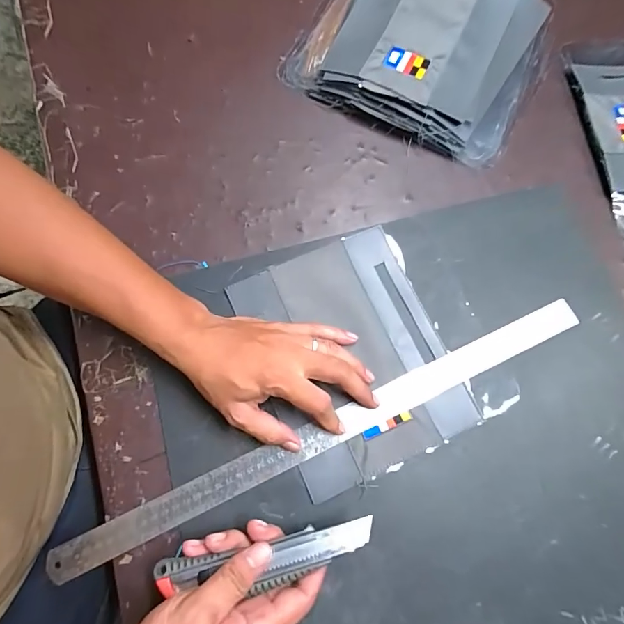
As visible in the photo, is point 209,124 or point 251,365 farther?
point 209,124

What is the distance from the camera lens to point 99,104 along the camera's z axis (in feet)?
1.552

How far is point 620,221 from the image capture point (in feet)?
1.458

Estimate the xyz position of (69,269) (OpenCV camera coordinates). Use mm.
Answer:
(-191, -34, 318)

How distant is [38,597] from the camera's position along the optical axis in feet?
1.330

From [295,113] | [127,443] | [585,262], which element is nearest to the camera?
[127,443]

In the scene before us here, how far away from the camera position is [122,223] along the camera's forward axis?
0.435 meters

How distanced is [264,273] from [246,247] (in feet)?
0.135

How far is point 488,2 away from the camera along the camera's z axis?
476 millimetres

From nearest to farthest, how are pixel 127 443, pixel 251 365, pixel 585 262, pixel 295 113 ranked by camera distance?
pixel 251 365 → pixel 127 443 → pixel 585 262 → pixel 295 113

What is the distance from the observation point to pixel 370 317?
0.404 m

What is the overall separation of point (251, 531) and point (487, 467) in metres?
0.215

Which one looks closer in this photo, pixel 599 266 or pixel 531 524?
pixel 531 524

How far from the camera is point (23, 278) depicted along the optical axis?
0.327 meters

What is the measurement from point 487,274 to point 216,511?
34.7cm

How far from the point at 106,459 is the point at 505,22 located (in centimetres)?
64.3

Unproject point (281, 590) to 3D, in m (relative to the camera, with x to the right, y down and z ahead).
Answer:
(-0.022, 0.203, 0.294)

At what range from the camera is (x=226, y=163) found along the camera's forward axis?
45.6 cm

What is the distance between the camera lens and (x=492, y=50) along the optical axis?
0.474 meters

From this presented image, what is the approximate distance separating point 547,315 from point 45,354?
0.518 meters

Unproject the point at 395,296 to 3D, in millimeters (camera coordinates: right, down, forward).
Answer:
(86, -16, 415)

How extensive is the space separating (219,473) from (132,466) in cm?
7.8

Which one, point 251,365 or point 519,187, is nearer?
point 251,365
